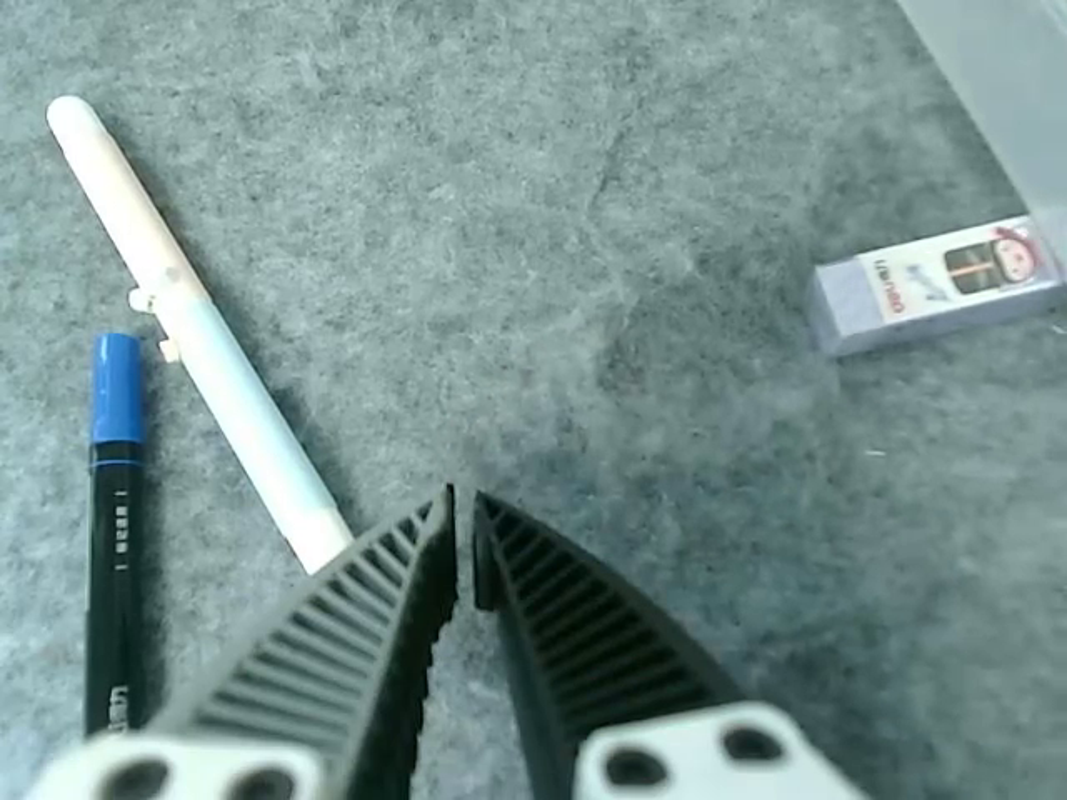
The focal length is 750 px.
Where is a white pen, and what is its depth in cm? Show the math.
Position in the image: (189, 317)
Edge pixels: (163, 349), (221, 313)
Size in pixels = sqrt((221 - 163)^2 + (349 - 313)^2) = 68 px
Physical size ≈ 1.6 cm
Distance = focal length * physical size / size in pixels = 750 * 1.6 / 68 = 17.6 cm
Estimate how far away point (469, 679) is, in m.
0.153
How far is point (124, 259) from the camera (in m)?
0.185
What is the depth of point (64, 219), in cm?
20.0
